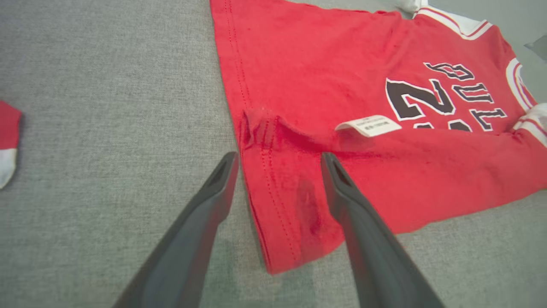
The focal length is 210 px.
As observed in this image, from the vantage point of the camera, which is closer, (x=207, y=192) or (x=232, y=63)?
(x=207, y=192)

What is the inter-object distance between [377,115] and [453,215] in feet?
0.297

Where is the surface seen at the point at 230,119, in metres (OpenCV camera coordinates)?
(-0.029, -0.019, 0.140)

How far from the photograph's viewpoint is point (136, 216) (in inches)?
4.18

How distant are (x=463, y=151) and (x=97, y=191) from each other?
245 millimetres

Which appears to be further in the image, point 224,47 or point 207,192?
point 224,47

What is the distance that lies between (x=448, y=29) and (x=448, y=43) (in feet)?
0.101

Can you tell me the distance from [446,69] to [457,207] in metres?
0.155

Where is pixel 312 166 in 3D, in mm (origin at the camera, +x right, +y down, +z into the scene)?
(26, 13, 139)

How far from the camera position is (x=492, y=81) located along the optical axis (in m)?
0.232

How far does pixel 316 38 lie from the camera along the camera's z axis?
0.189m

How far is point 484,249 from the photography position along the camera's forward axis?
5.56 inches

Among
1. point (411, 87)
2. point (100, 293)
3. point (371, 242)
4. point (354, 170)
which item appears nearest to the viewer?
point (371, 242)

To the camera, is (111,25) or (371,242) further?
(111,25)

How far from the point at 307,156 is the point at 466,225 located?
12.9cm

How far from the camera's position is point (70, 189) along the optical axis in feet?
0.339

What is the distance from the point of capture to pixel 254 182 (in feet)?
0.412

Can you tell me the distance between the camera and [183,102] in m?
0.136

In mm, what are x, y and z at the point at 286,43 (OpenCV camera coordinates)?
(12, -90, 180)

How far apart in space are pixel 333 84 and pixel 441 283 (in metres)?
0.155

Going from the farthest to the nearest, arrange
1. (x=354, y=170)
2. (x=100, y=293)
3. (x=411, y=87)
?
(x=411, y=87)
(x=354, y=170)
(x=100, y=293)

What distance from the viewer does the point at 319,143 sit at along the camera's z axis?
0.139 m

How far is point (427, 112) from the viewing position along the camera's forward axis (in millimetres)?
179
